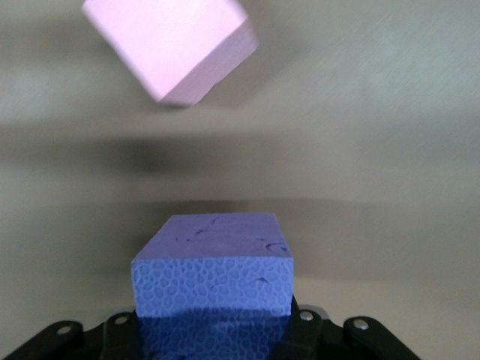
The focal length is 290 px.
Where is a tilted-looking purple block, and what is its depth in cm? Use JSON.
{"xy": [212, 275], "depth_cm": 10.5}
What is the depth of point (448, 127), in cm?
19.0
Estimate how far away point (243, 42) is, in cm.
16.3
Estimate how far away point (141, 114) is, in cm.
21.8
